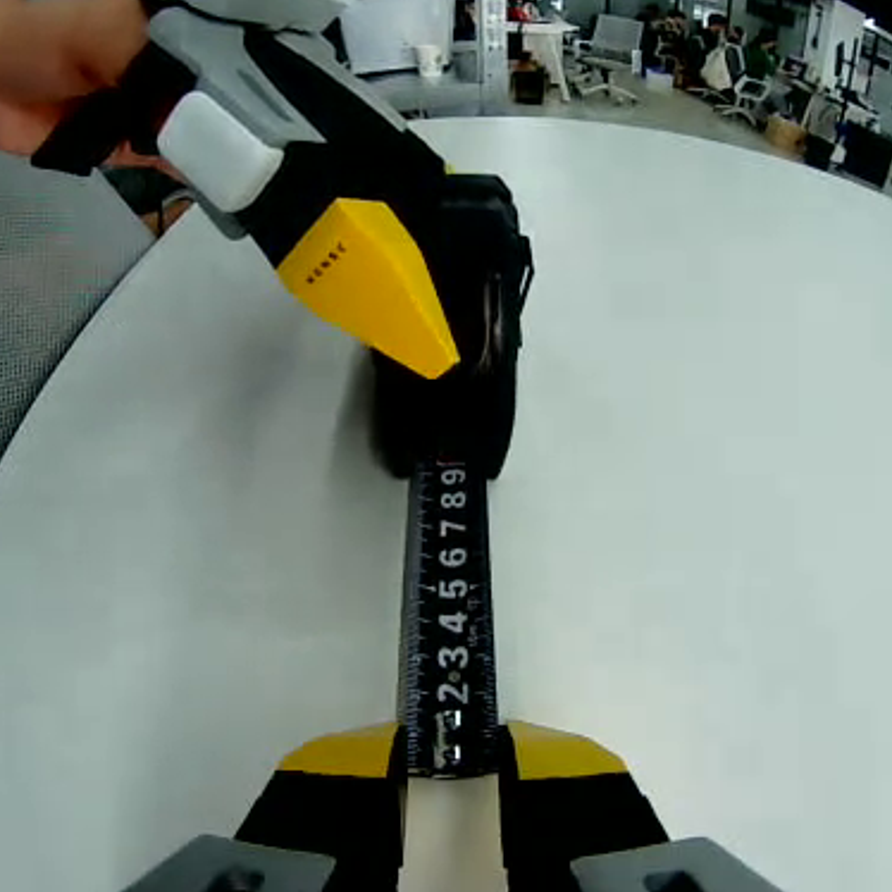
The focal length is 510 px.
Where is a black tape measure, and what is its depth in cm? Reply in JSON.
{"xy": [447, 606], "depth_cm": 12.5}
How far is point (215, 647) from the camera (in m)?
0.143
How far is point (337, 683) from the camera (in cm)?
13.6
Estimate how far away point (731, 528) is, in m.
0.155
